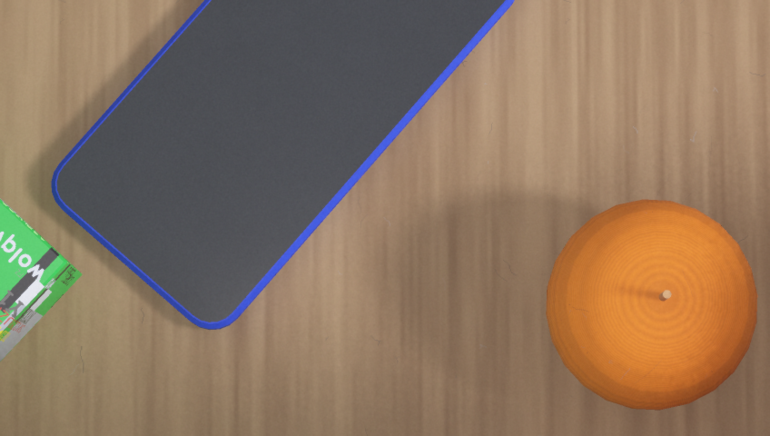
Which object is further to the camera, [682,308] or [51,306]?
[51,306]

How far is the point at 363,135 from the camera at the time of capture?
819 mm

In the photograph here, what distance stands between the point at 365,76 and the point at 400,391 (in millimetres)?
102

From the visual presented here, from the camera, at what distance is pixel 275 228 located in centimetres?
81.6

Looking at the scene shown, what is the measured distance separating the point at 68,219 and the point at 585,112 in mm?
171

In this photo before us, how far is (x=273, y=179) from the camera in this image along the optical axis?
0.817 meters

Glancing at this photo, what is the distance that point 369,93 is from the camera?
2.693ft

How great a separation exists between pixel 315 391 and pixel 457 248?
0.213 ft

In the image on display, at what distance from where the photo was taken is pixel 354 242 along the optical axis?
0.824 metres

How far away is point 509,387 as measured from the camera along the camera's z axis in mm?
819

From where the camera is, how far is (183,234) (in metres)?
0.815

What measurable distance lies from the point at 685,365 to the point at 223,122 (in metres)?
0.169

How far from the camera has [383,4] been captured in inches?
32.44

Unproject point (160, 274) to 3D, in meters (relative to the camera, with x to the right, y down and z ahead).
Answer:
(-0.072, 0.018, 0.813)

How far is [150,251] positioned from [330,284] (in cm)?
5.9

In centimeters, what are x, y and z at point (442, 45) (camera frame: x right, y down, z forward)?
(1.9, -5.6, 82.3)

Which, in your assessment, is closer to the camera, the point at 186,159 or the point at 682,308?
the point at 682,308

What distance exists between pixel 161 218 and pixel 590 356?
14.7 centimetres

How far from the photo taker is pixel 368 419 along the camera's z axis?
817mm

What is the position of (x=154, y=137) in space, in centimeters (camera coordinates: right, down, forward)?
(-7.4, -2.6, 81.8)
